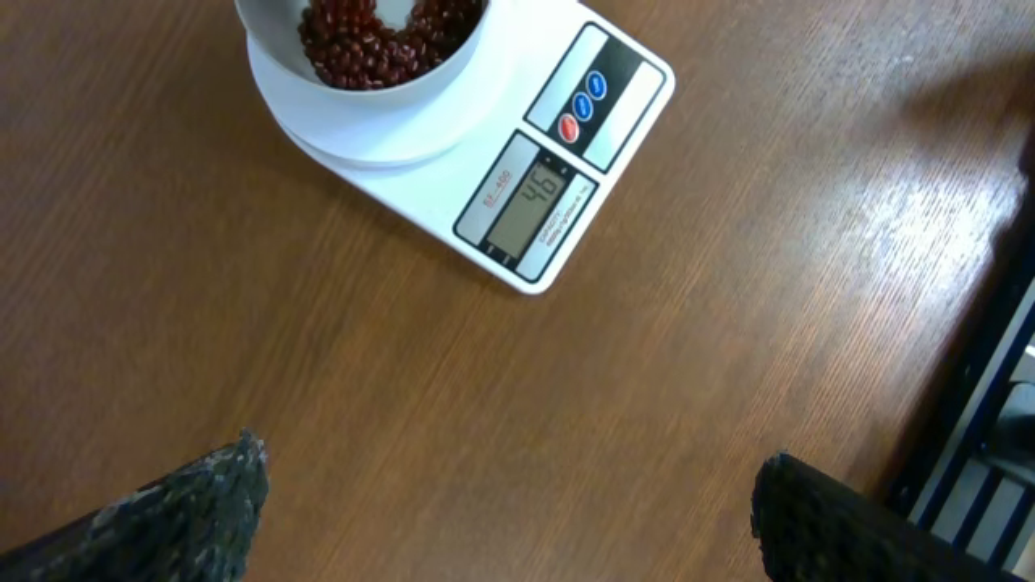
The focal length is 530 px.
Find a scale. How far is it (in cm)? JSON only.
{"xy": [497, 159], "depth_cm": 28.9}
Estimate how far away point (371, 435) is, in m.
0.304
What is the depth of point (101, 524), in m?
0.063
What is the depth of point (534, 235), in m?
0.291
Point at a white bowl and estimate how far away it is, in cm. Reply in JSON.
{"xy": [275, 23], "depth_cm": 25.5}
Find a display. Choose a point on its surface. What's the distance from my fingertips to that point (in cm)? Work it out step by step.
Where the fingertips would meet: at (513, 478), depth: about 9.5 cm
Display: at (540, 188), depth: about 29.1 cm
Forward = object depth - fingertip depth = 29.1 - 9.5 = 19.6 cm
Right of the fingertips: about 1.3 cm
Down from the fingertips: about -9.1 cm
Straight-line distance = sqrt(forward^2 + right^2 + down^2) = sqrt(19.6^2 + 1.3^2 + (-9.1)^2) = 21.6 cm
